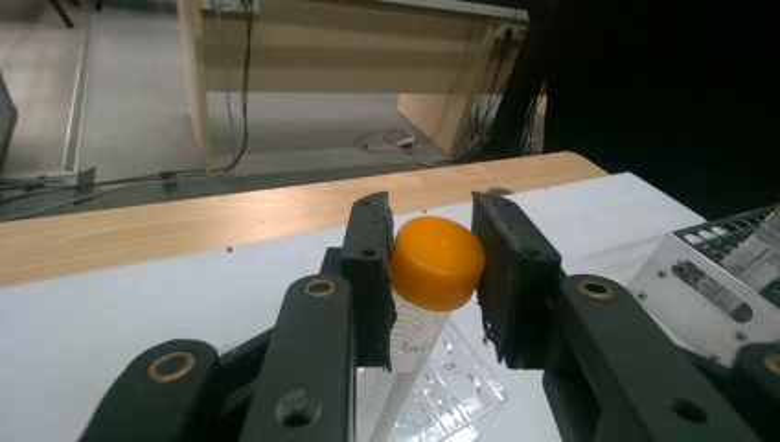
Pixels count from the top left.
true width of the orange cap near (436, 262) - 2.0 cm
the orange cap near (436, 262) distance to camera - 9.3 cm
